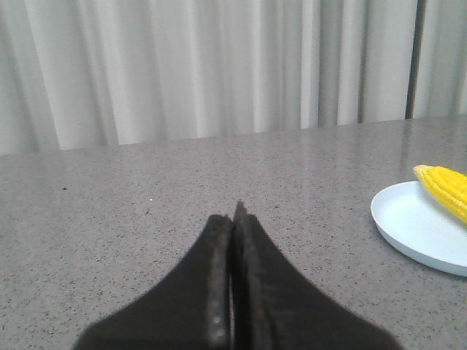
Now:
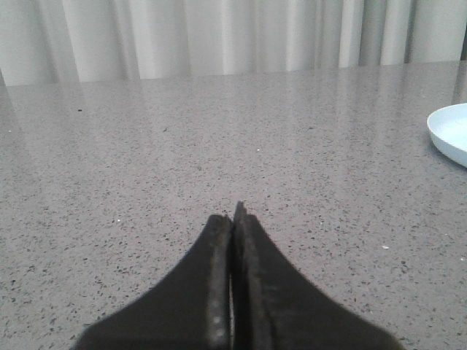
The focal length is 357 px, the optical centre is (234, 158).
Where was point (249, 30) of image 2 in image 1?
[219, 97]
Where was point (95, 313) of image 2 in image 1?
out of view
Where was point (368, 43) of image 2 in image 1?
[326, 105]
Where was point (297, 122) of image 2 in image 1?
[265, 198]
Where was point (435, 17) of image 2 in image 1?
[382, 81]
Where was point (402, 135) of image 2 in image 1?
[353, 213]
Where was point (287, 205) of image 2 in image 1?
hidden
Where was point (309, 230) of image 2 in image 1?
hidden
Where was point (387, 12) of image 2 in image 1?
[339, 78]
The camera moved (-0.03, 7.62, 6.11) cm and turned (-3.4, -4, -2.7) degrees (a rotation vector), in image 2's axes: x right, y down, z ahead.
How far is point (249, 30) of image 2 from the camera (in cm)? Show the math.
In image 1: (219, 97)
Lens distortion: small
With the camera's turn undone = (219, 97) rotated by (3.4, 4, 2.7) degrees = (247, 75)
Disparity in y = 75 - 30 = 45 px
Pixels from centre = 75 - 158 = -83 px
Depth = (focal length * move down - pixels from centre * move ahead) / disparity = (357 * 7.62 - (-83) * 6.11) / 45 = (2720.34 - (-507.13)) / 45 = 3227.47 / 45 = 71.7 cm
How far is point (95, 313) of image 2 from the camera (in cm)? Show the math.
In image 1: out of view, so can't triangulate
Depth ~ 19.7 cm
